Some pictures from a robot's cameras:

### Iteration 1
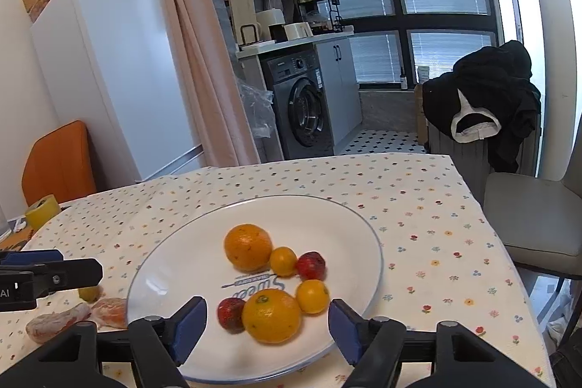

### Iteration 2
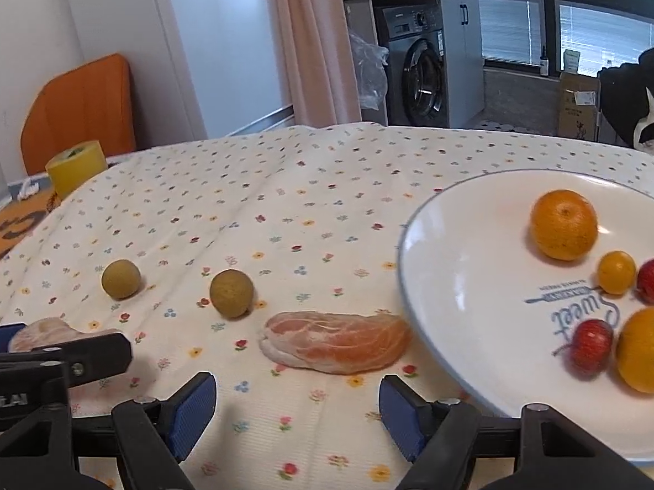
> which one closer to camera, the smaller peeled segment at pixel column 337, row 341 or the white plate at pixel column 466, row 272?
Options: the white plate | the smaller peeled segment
the smaller peeled segment

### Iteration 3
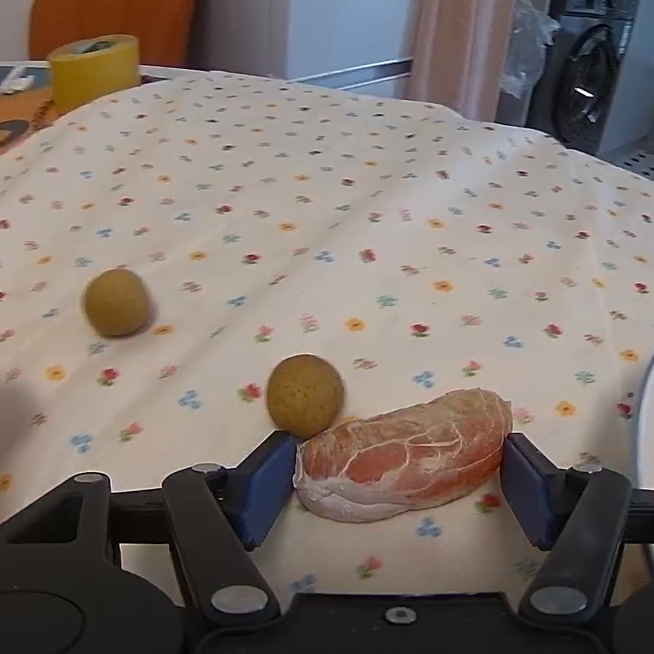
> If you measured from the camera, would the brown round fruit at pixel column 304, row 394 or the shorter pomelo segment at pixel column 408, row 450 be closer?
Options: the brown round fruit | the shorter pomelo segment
the shorter pomelo segment
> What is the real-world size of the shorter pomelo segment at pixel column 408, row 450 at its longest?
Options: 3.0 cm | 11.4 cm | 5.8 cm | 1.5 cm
5.8 cm
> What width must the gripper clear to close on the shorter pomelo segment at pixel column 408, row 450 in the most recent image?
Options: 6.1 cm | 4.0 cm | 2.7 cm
2.7 cm
